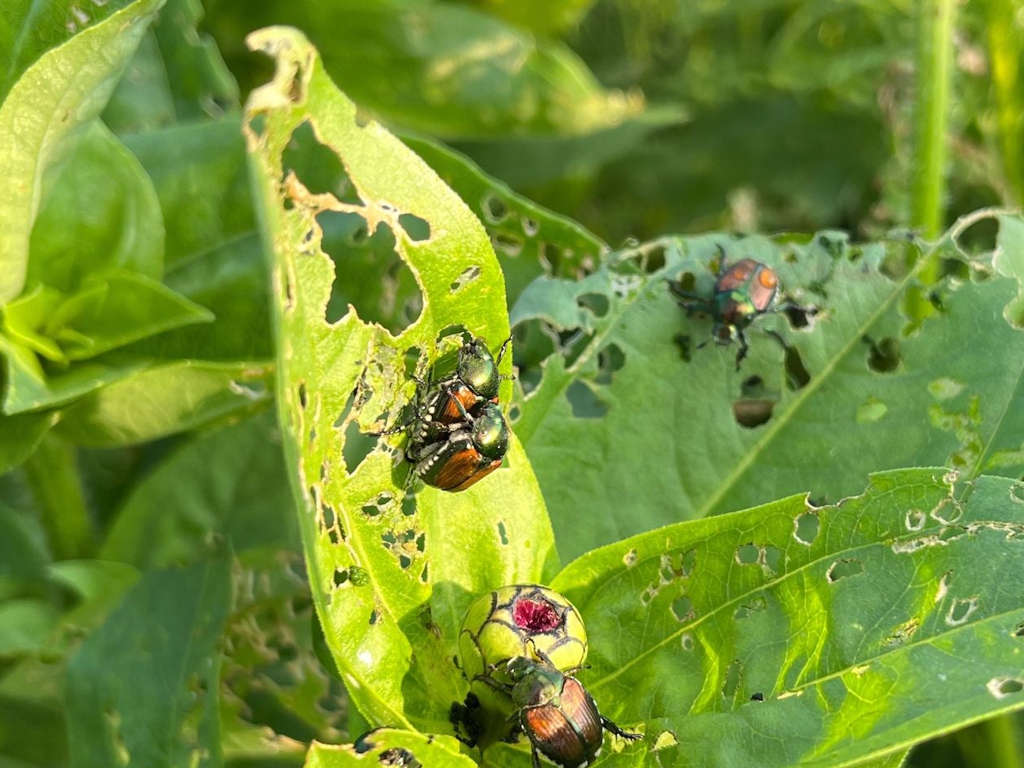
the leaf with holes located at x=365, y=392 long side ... 7.1 cm.
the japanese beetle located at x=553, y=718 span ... 1.3 cm.
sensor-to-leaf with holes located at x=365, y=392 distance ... 18.9 cm.
